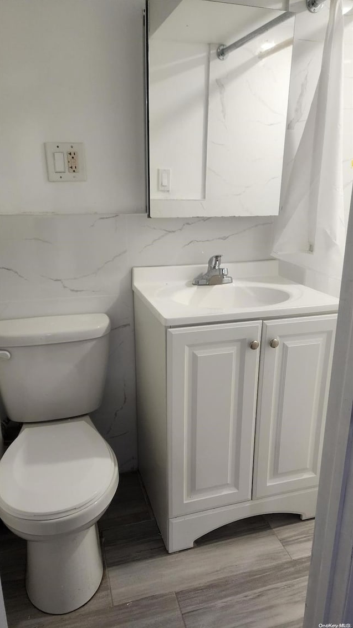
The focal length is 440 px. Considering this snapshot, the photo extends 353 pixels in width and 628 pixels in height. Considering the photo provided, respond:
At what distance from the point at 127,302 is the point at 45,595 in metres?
1.02

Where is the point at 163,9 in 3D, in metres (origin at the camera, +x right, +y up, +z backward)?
(-0.04, 1.01, -1.47)

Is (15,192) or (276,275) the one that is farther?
(276,275)

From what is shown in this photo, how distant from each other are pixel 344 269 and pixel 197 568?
127 centimetres

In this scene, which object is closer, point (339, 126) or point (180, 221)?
point (339, 126)

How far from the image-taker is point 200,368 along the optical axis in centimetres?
139

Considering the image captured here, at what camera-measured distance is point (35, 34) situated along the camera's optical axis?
144 centimetres

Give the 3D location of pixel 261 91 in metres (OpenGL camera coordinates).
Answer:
(0.32, 0.83, -1.65)

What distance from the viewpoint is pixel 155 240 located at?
174 cm

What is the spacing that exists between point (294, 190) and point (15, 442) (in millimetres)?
1296

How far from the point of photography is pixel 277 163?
5.74ft

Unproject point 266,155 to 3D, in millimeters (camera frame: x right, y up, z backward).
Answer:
(353, 618, -1730)

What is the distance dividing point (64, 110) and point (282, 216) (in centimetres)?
87

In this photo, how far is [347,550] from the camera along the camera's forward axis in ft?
2.45

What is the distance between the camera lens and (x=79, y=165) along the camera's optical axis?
159cm

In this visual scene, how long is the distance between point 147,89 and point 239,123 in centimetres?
37

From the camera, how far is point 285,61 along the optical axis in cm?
164

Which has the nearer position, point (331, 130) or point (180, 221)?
point (331, 130)

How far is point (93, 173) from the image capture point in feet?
5.32

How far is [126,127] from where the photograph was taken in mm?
1607

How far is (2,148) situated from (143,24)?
641mm
